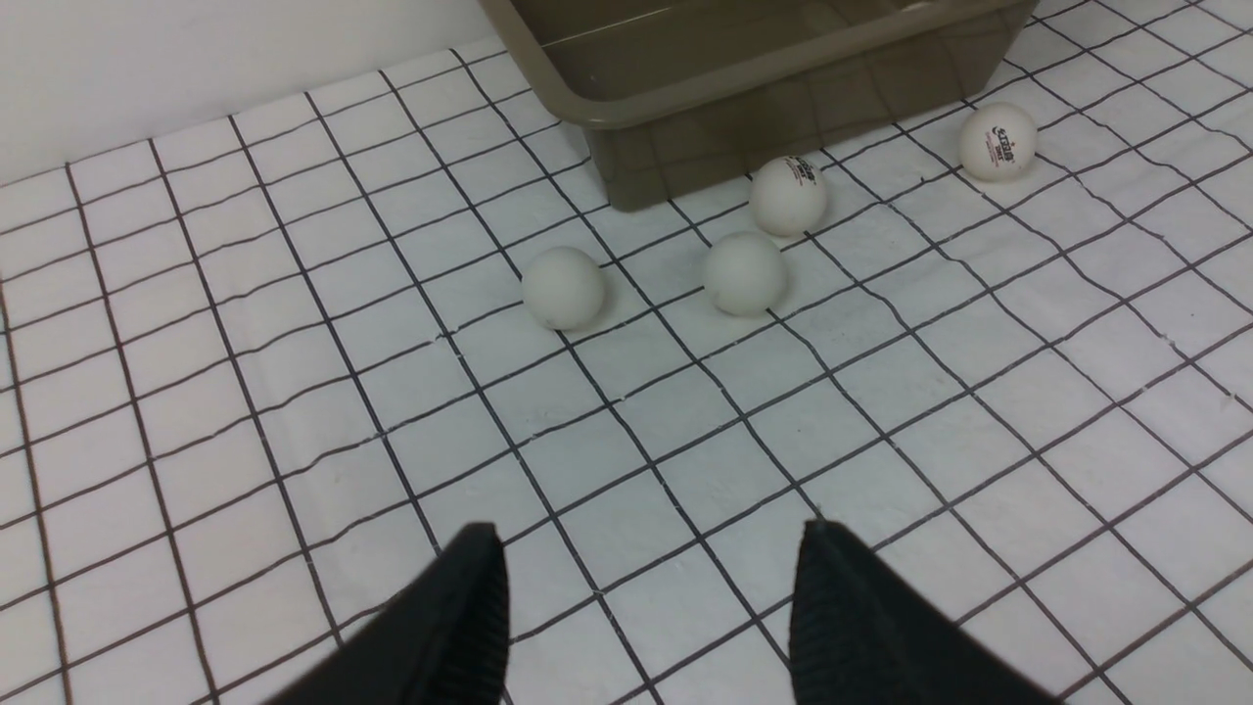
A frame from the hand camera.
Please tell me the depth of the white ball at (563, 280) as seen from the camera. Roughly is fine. 41 centimetres
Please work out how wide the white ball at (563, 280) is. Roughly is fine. 4 centimetres
